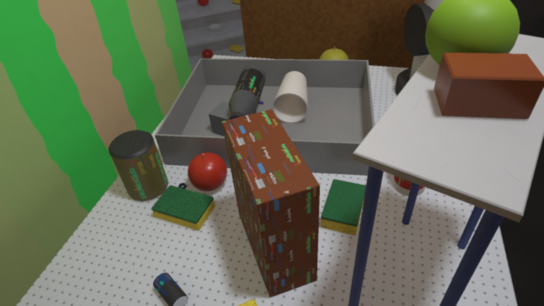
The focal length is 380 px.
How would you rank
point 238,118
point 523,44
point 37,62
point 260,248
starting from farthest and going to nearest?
point 37,62, point 238,118, point 260,248, point 523,44

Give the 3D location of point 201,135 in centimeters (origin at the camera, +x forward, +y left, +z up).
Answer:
(80.4, 15.2, 3.8)

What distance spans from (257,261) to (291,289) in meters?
0.061

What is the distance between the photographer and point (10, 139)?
59.7 centimetres

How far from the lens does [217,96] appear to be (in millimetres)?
917

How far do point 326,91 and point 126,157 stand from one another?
49.8 cm

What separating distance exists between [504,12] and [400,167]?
0.509 feet

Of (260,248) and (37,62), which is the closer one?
(260,248)

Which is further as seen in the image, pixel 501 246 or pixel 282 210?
pixel 501 246

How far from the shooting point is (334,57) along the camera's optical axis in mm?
902

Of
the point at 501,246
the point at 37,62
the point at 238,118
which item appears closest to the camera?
the point at 238,118

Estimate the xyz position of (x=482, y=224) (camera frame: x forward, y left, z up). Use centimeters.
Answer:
(26.3, -14.7, -5.0)

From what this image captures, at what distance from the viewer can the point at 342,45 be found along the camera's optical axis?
127.9 cm

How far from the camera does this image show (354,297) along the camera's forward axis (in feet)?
1.380

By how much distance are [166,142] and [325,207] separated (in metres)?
0.319

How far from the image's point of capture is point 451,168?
247mm

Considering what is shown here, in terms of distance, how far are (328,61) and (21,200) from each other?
66.9 centimetres

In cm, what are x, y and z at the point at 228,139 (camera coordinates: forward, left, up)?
(48.4, 5.6, 1.8)

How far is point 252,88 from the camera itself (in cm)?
74.7

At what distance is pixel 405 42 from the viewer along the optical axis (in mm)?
814

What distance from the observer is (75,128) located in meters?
0.728

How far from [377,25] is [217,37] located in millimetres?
1640
